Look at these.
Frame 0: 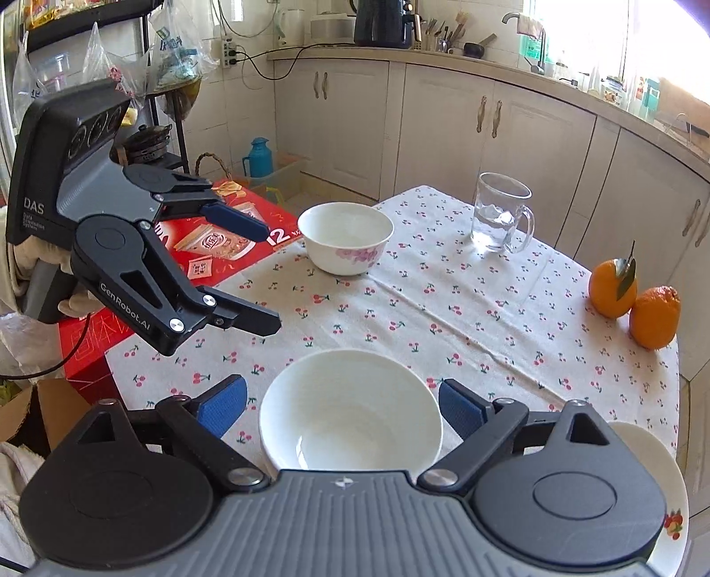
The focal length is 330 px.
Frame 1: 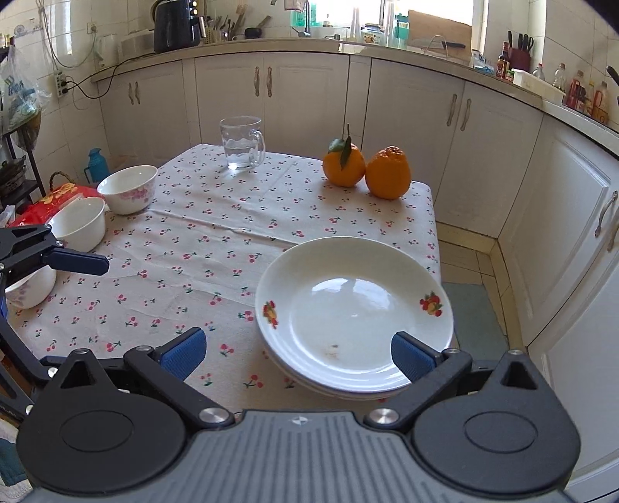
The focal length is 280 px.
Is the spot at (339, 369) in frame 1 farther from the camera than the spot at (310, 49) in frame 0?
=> No.
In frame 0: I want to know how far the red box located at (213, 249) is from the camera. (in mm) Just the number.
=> 471
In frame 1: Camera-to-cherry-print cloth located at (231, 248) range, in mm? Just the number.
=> 366
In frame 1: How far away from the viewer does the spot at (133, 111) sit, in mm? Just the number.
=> 1342
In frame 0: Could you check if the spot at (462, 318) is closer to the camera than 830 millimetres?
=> Yes.
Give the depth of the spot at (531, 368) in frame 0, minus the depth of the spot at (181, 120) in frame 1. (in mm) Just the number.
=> -1023
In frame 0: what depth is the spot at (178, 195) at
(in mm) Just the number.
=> 215
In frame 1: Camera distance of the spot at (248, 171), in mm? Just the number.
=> 539
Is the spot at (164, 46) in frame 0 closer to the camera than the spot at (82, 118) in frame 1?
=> Yes.
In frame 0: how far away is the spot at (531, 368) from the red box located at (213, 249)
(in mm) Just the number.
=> 453
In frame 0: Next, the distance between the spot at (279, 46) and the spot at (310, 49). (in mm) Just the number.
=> 292
